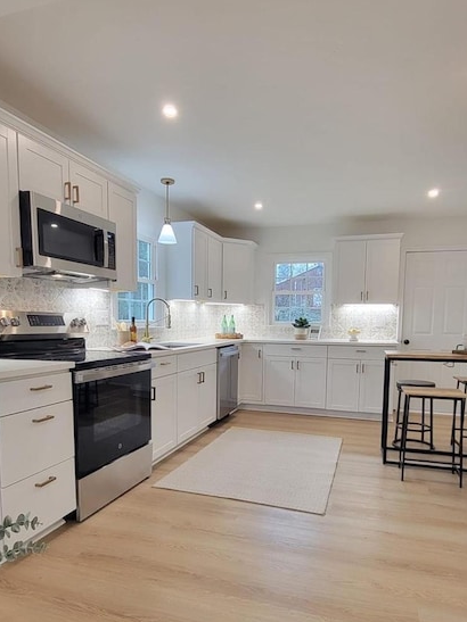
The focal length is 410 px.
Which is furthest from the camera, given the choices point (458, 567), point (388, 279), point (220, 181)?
point (388, 279)

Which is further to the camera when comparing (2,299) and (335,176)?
(335,176)

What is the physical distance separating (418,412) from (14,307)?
4.65 meters

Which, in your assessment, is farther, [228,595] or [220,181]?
[220,181]

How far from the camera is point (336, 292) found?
549 centimetres

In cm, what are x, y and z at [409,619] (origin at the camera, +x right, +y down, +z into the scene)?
(73, 128, 150)

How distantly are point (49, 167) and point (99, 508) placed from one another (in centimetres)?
218

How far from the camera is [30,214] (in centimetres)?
251

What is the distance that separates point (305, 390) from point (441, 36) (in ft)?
12.6

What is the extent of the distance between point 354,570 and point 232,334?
400 cm

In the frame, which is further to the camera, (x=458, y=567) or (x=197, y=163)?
(x=197, y=163)

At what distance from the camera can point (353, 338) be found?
549cm

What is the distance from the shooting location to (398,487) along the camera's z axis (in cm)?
283

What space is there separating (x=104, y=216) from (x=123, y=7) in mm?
1436

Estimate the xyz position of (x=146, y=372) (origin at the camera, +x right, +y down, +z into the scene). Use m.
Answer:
(-0.65, 0.49, 3.07)

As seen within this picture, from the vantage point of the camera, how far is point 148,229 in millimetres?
4556

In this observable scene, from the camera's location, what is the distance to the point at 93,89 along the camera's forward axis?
2.72 metres

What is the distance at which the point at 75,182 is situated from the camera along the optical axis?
297cm

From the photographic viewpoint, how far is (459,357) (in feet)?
9.92

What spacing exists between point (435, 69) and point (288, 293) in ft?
12.3

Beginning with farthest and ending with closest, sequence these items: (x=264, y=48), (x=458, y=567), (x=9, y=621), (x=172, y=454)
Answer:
(x=172, y=454) → (x=264, y=48) → (x=458, y=567) → (x=9, y=621)

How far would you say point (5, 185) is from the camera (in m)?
2.44

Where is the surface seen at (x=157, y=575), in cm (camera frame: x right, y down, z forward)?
(-36, 128, 182)
